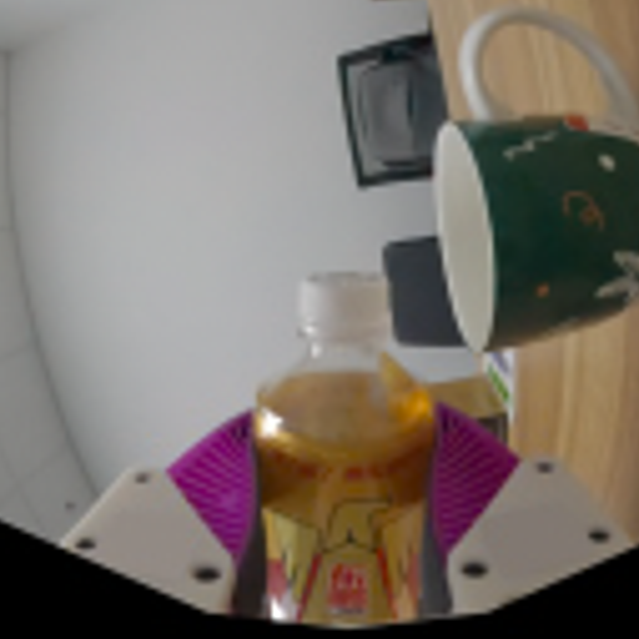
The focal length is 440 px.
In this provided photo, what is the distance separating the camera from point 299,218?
1.60 m

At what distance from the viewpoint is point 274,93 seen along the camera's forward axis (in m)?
1.49

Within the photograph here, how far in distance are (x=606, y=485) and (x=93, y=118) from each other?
2.03 m

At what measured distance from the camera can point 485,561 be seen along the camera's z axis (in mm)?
71

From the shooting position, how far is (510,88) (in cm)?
29.2

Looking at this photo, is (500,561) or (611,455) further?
(611,455)

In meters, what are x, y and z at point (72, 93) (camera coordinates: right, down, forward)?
(-1.151, -0.948, 1.563)

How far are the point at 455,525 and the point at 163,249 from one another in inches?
69.24

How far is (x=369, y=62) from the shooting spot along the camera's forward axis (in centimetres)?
113.0

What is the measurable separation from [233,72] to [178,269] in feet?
2.64

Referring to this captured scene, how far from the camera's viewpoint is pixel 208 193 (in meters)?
1.61

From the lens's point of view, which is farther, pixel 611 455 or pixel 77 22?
pixel 77 22

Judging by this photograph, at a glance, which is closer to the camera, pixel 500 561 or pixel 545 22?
pixel 500 561

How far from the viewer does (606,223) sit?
112 millimetres

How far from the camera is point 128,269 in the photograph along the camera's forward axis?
5.658 feet

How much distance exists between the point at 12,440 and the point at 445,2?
2221mm

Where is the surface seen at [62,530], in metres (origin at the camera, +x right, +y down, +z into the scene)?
(-1.317, 1.177, 1.756)
